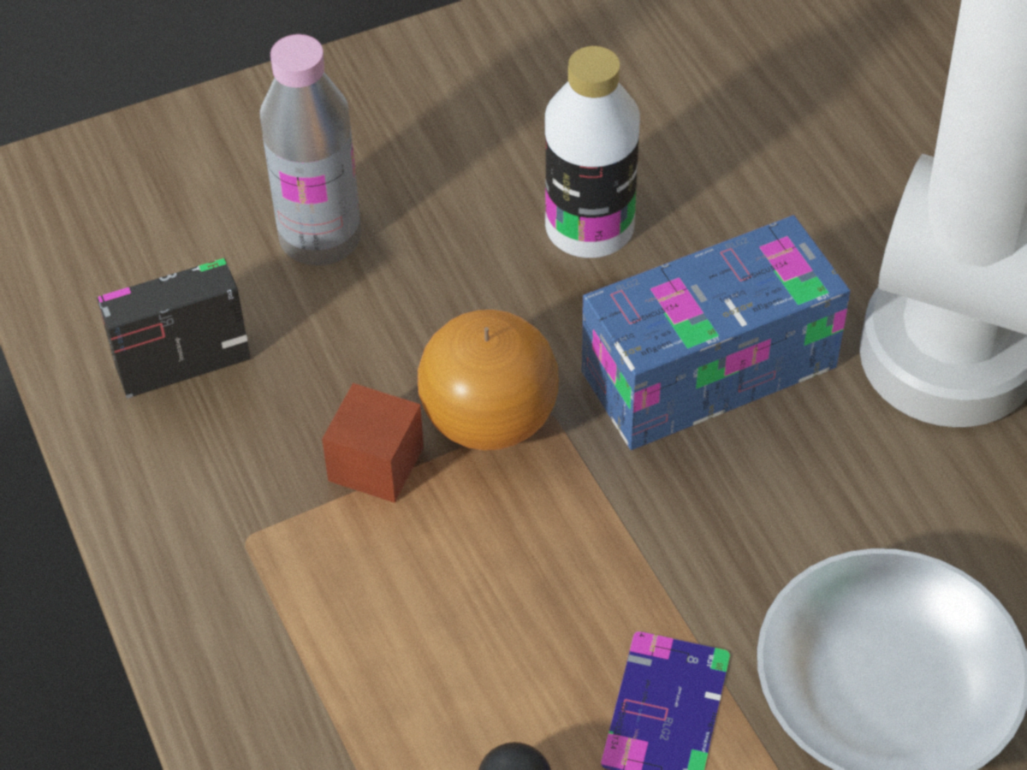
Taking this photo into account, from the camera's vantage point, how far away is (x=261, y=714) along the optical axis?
3.796ft

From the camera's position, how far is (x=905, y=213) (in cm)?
118.1

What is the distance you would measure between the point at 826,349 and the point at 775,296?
0.061m

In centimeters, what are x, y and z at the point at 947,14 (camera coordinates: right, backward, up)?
(30.0, -147.6, 25.6)

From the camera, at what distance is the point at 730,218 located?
1.366m

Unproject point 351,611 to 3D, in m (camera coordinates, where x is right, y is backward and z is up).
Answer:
(-0.091, -1.195, -0.127)

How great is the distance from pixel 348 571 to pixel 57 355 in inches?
9.57

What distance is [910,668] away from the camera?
116.5 centimetres

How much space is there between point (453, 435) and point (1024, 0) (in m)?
0.423

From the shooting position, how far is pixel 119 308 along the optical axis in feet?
4.066

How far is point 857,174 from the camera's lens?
1388mm

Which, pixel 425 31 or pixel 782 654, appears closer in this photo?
pixel 782 654

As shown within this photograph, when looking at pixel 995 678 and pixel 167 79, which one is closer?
pixel 995 678

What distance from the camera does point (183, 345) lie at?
126.7cm

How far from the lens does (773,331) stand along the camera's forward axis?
1.229 meters

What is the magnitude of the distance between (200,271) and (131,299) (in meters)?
0.044

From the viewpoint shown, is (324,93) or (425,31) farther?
(425,31)
